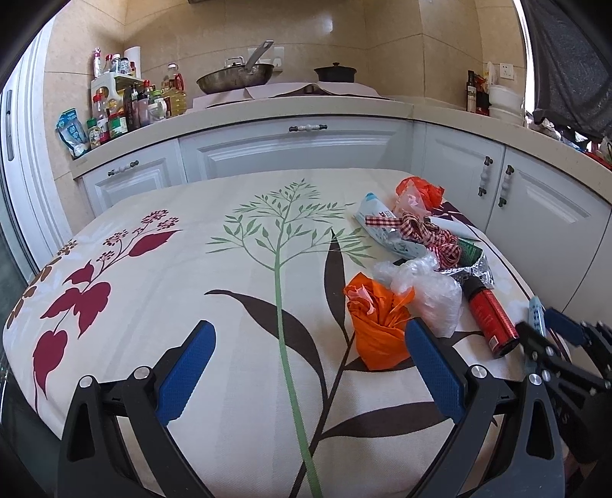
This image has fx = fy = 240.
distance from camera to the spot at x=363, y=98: 61.6 cm
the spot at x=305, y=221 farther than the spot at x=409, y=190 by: 4.5 cm
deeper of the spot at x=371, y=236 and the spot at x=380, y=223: The spot at x=371, y=236
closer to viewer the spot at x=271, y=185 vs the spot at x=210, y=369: The spot at x=210, y=369
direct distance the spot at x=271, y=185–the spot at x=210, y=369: 35.0 cm
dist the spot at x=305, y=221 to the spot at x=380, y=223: 11.3 cm
